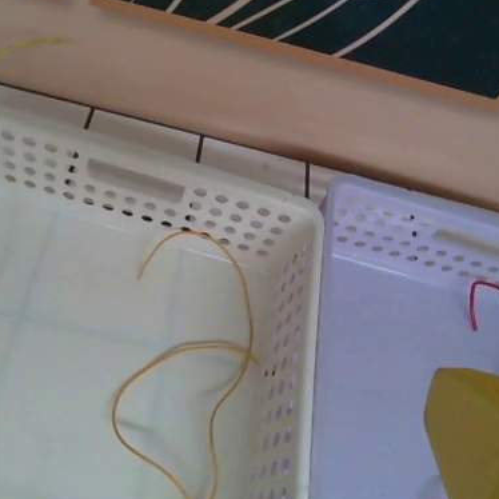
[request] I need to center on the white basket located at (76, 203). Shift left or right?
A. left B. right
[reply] A
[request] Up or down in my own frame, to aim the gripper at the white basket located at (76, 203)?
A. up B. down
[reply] B
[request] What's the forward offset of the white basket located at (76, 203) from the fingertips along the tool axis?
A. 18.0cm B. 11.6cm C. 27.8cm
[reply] C
